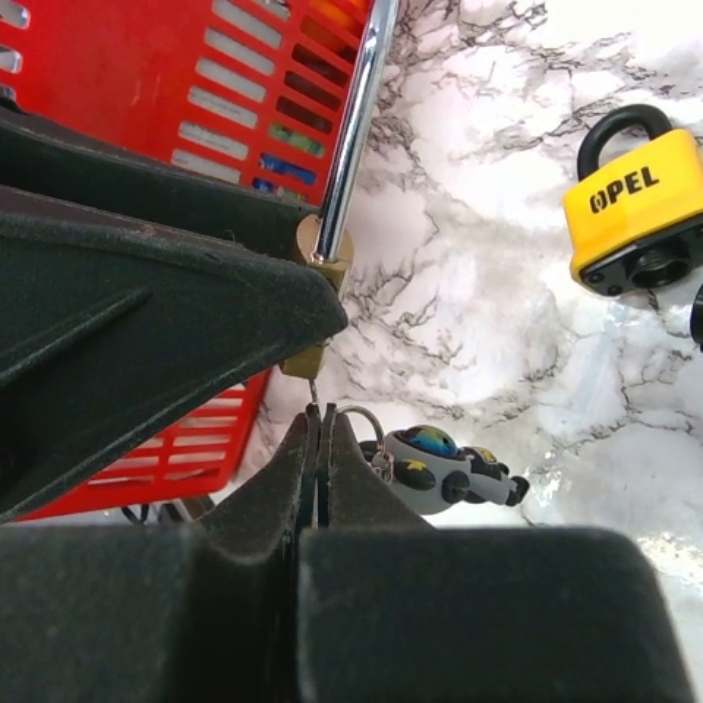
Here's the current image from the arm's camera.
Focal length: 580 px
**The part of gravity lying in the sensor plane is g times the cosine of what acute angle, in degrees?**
35

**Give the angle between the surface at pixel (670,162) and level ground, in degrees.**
18

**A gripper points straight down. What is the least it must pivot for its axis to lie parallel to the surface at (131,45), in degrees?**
7

